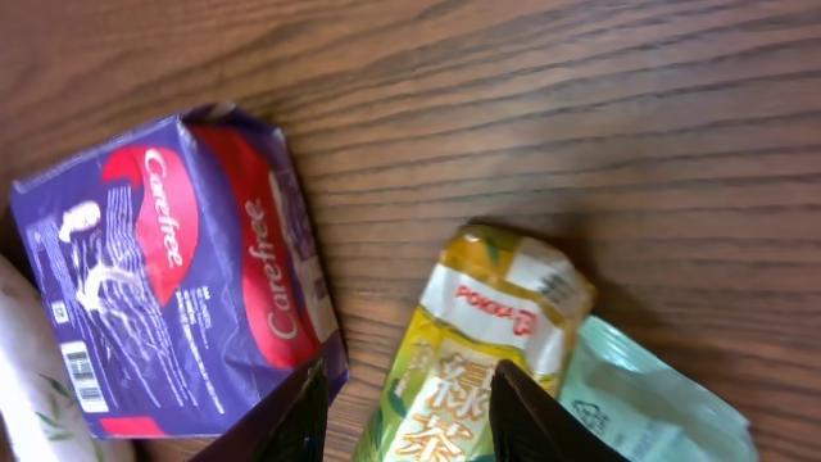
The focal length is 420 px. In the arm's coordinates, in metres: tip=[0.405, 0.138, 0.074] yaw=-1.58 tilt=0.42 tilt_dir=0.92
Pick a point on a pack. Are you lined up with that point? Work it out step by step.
Pack: pixel (513, 302)
Spot straight below the gripper: (444, 325)
Error right in the image ≈ 0.019 m
Error up in the image ≈ 0.008 m
Image right, in the arm's axes = (cos(yaw), sin(yaw)) = (cos(-1.58), sin(-1.58)) = (-0.009, -1.000)
Image up, in the arm's axes = (-sin(yaw), cos(yaw)) = (1.000, -0.009)
Move = error right × image right + error up × image up = 0.019 × (-0.009, -1.000) + 0.008 × (1.000, -0.009) = (0.008, -0.019) m
New position = tip + move = (0.405, 0.138) + (0.008, -0.019) = (0.413, 0.119) m
Length of the move = √(0.008² + (-0.019)²) = 0.021 m
Lined up (within 0.02 m)? 0.021 ≥ 0.02, so no
